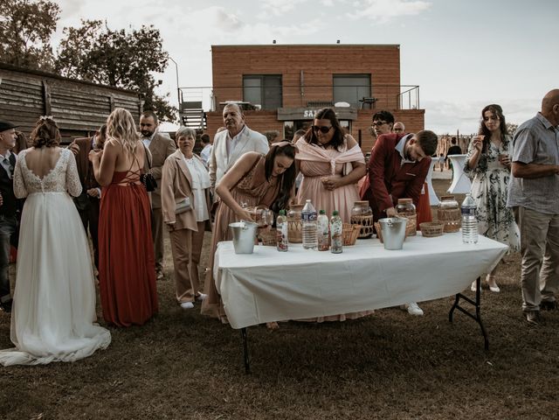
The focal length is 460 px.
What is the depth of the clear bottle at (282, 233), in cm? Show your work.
Endpoints: (281, 209), (282, 251)
Real size ≈ 29.5 cm
Size in pixels = sqrt((282 - 281)^2 + (251 - 209)^2) = 42 px
Distance = focal length * real size / size in pixels = 460 * 29.5 / 42 = 323.1 cm
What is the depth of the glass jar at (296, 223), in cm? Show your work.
Endpoints: (295, 204), (294, 243)
Real size ≈ 29.2 cm
Size in pixels = sqrt((295 - 294)^2 + (243 - 204)^2) = 39 px
Distance = focal length * real size / size in pixels = 460 * 29.2 / 39 = 344.4 cm
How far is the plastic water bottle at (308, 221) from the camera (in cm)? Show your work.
Endpoints: (308, 199), (309, 249)
Real size ≈ 35.2 cm
Size in pixels = sqrt((309 - 308)^2 + (249 - 199)^2) = 50 px
Distance = focal length * real size / size in pixels = 460 * 35.2 / 50 = 323.8 cm
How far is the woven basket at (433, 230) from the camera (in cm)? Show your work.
Endpoints: (420, 230), (443, 228)
Real size ≈ 18.6 cm
Size in pixels = sqrt((443 - 420)^2 + (230 - 228)^2) = 23 px
Distance = focal length * real size / size in pixels = 460 * 18.6 / 23 = 372.0 cm
